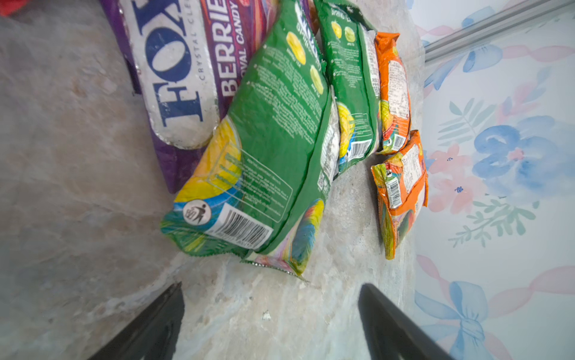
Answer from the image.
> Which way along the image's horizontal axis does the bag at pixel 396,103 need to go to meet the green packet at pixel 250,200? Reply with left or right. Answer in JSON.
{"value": "left"}
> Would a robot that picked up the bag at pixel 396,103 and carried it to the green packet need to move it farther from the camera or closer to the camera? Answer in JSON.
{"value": "closer"}
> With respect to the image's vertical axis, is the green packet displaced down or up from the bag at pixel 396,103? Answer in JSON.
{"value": "down"}
